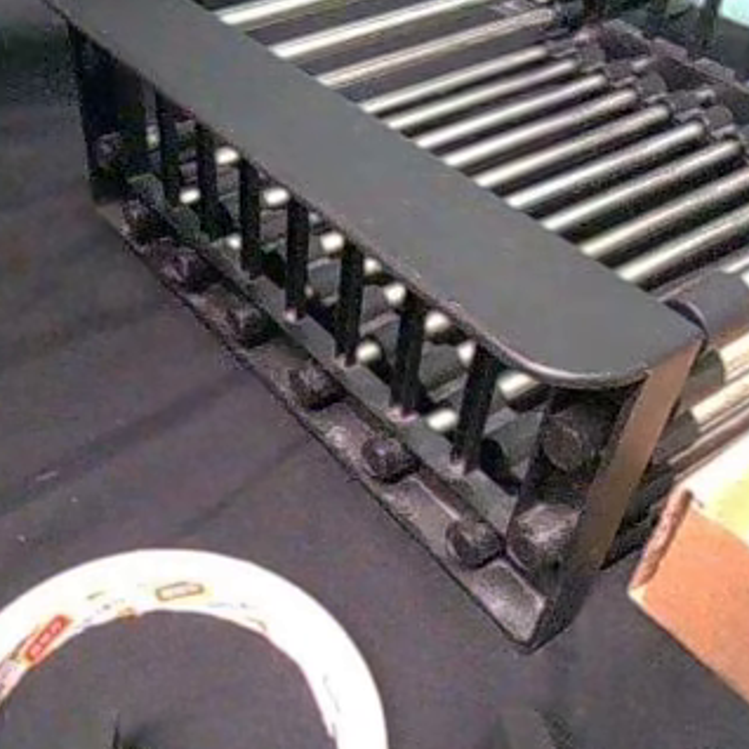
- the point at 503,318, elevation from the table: 8.8cm
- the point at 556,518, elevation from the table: 3.6cm
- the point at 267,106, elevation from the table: 8.8cm
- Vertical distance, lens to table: 18.0cm
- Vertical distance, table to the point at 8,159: 0.0cm
